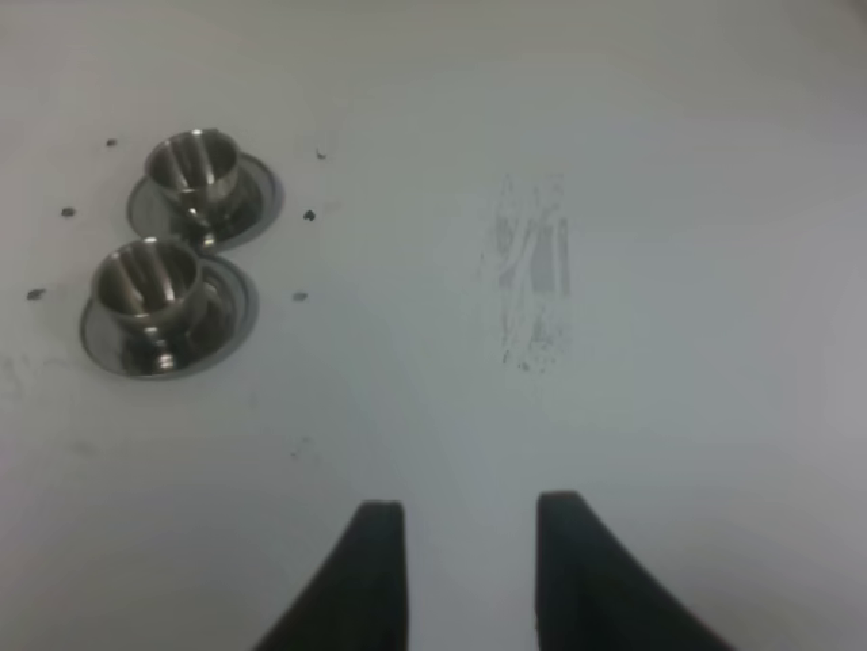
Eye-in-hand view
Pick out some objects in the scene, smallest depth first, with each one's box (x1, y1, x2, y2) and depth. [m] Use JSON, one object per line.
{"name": "metal cup", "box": [92, 239, 207, 344], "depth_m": 0.464}
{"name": "metal saucer", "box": [80, 258, 257, 380], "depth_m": 0.480}
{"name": "metal cup", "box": [145, 129, 241, 228], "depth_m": 0.525}
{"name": "metal saucer", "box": [127, 153, 282, 254], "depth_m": 0.533}

